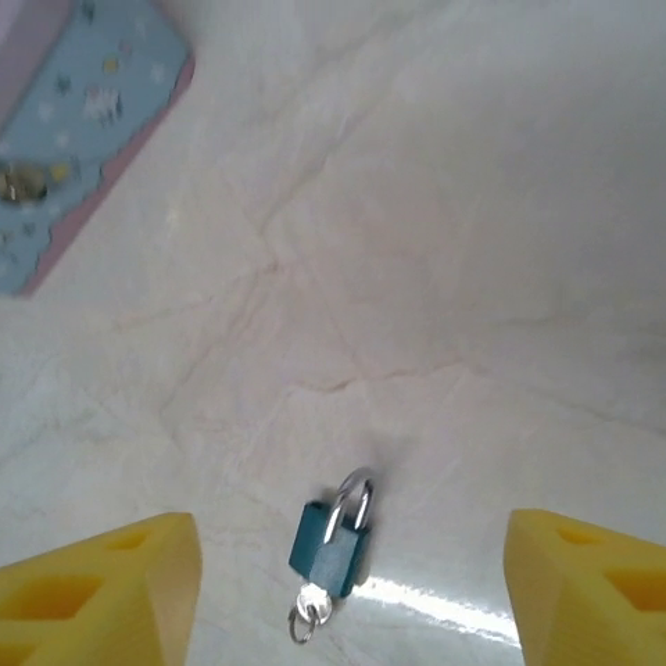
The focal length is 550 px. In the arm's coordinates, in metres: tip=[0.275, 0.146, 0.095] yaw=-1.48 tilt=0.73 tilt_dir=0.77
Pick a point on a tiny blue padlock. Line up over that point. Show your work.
Tiny blue padlock: pixel (330, 541)
Where the gripper would land: (488, 468)
Error right in the picture: about -0.053 m
Error up in the picture: about -0.026 m
Picture right, in the arm's axes = (cos(yaw), sin(yaw)) = (cos(-1.48), sin(-1.48)) = (0.091, -0.996)
Picture up, in the arm's axes = (-sin(yaw), cos(yaw)) = (0.996, 0.091)
Move = error right * picture right + error up * picture up = -0.053 * (0.091, -0.996) + (-0.026) * (0.996, 0.091) = (-0.031, 0.050) m
New position = tip + move = (0.275, 0.146) + (-0.031, 0.050) = (0.244, 0.196) m
Length of the move = sqrt((-0.031)^2 + 0.050^2) = 0.059 m
Already lined up (within 0.02 m)? 0.059 >= 0.02, so no
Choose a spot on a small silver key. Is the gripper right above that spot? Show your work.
Small silver key: pixel (311, 607)
Where the gripper would land: (488, 468)
Error right in the picture: about -0.068 m
Error up in the picture: about -0.055 m
Picture right, in the arm's axes = (cos(yaw), sin(yaw)) = (cos(-1.48), sin(-1.48)) = (0.091, -0.996)
Picture up, in the arm's axes = (-sin(yaw), cos(yaw)) = (0.996, 0.091)
Move = error right * picture right + error up * picture up = -0.068 * (0.091, -0.996) + (-0.055) * (0.996, 0.091) = (-0.061, 0.063) m
New position = tip + move = (0.275, 0.146) + (-0.061, 0.063) = (0.214, 0.209) m
Length of the move = sqrt((-0.061)^2 + 0.063^2) = 0.088 m
Lined up (within 0.02 m)? 0.088 >= 0.02, so no
